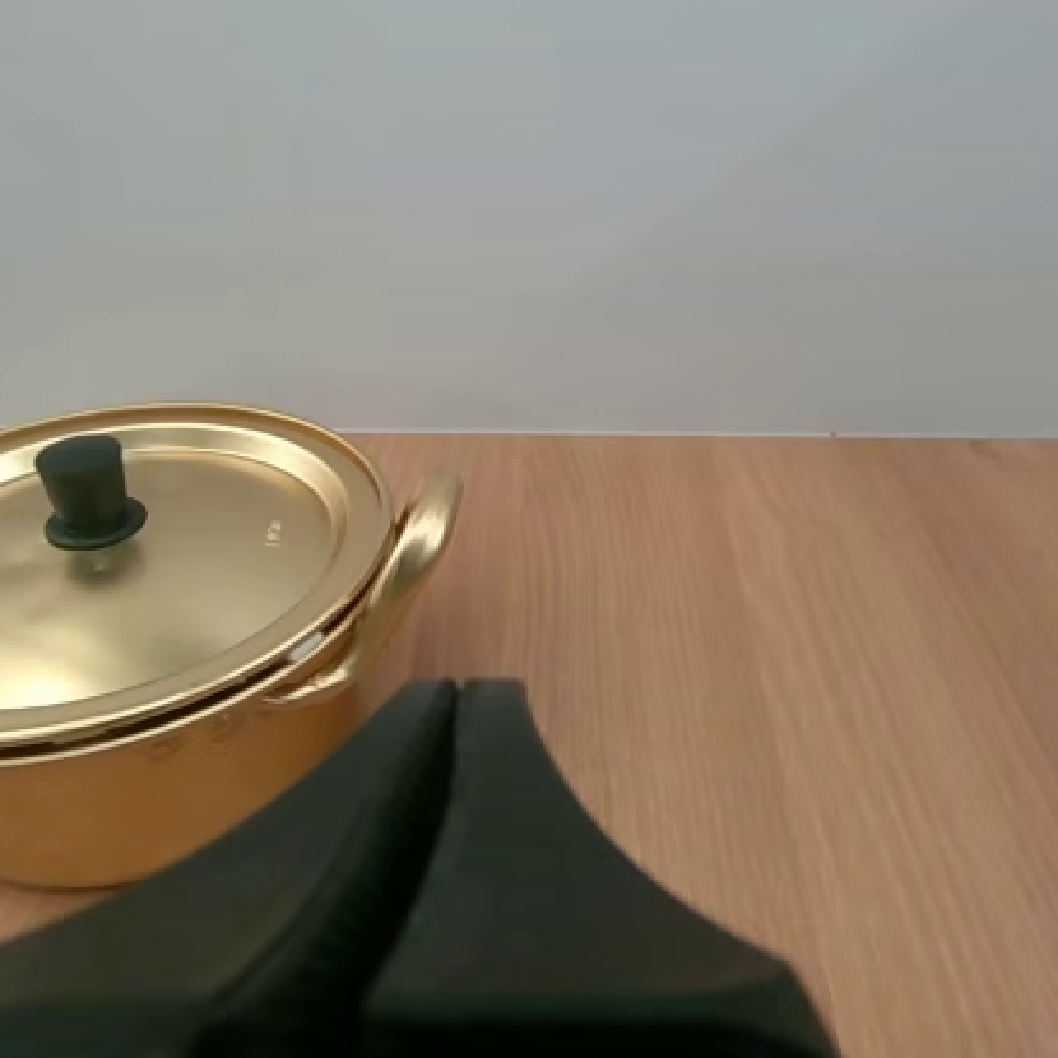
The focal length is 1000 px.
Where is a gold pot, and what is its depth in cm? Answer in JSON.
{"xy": [90, 681], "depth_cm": 22.8}
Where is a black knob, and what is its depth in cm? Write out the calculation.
Location: (80, 470)
Endpoints: (83, 435), (100, 546)
Apparent size = sqrt((100 - 83)^2 + (546 - 435)^2) = 112 px
Physical size: about 3.1 cm
Depth = focal length * physical size / apparent size = 1000 * 3.1 / 112 = 27.7 cm
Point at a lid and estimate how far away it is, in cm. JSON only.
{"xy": [62, 579], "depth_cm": 25.9}
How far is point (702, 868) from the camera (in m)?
0.270
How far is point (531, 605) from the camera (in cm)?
37.3
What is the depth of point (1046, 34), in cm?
40.2
